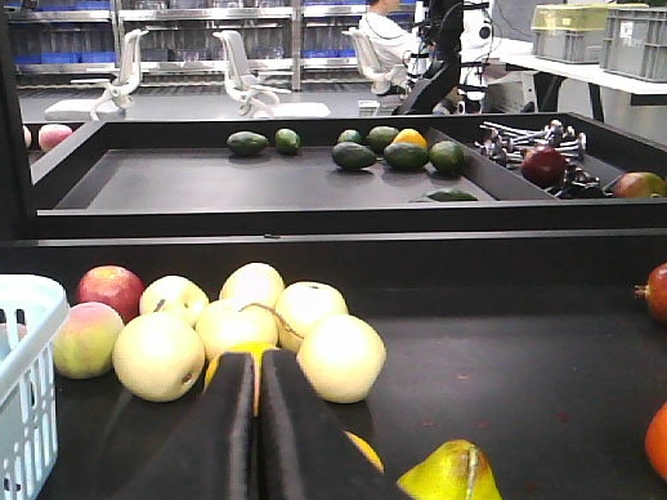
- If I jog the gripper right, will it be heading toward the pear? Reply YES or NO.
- YES
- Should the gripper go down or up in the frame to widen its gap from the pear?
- up
